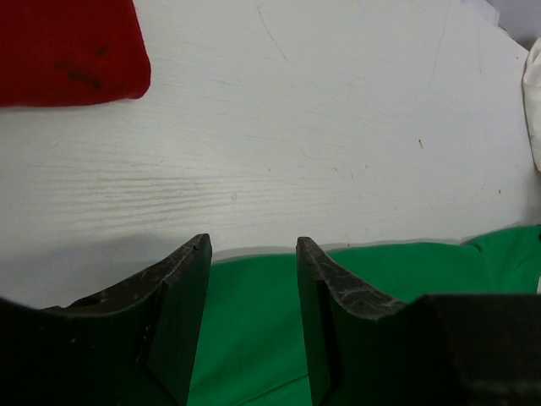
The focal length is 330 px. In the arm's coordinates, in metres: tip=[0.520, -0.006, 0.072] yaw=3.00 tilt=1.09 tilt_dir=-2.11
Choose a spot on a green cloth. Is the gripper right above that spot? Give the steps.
Green cloth: at (250, 361)
Spot straight below the gripper: (202, 239)
Error right in the picture ≈ 0.032 m
Error up in the picture ≈ -0.074 m
Picture right, in the arm's axes = (cos(yaw), sin(yaw)) = (cos(3.00), sin(3.00)) = (-0.990, 0.141)
Picture up, in the arm's axes = (-sin(yaw), cos(yaw)) = (-0.141, -0.990)
Move = error right * picture right + error up * picture up = 0.032 * (-0.990, 0.141) + (-0.074) * (-0.141, -0.990) = (-0.021, 0.078) m
Goal = tip + move = (0.520, -0.006) + (-0.021, 0.078) = (0.499, 0.072) m
Length of the move = sqrt((-0.021)^2 + 0.078^2) = 0.081 m
Lined up (within 0.02 m)? 0.081 >= 0.02, so no
